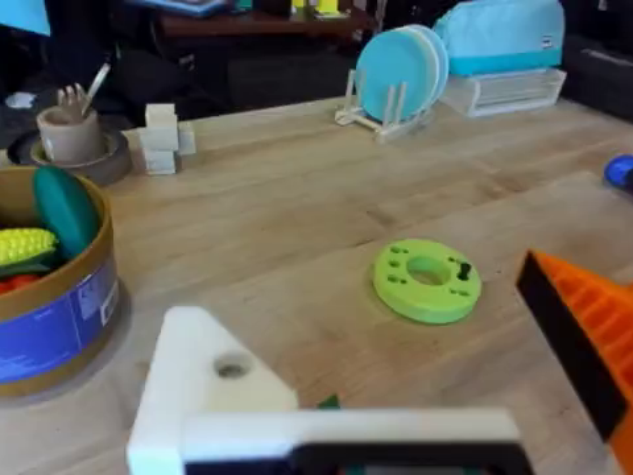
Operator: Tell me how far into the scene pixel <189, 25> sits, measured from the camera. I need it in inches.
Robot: about 55.4 in
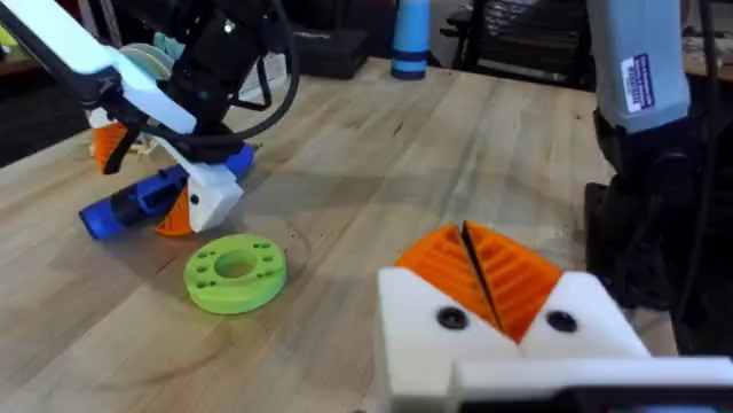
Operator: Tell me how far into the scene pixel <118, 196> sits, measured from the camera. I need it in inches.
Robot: about 17.0 in
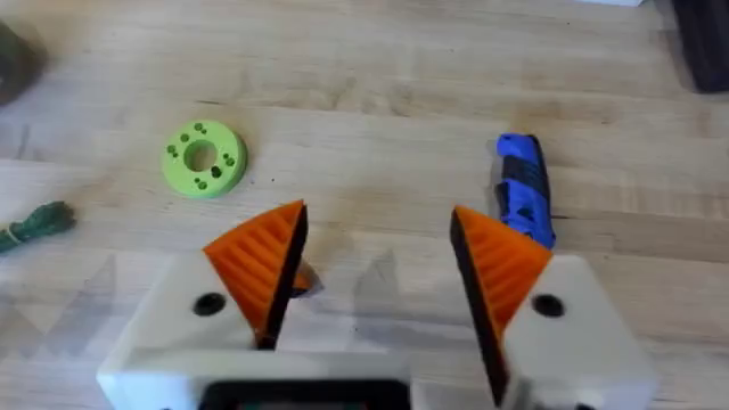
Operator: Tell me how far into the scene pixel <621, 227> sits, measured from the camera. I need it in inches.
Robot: about 17.8 in
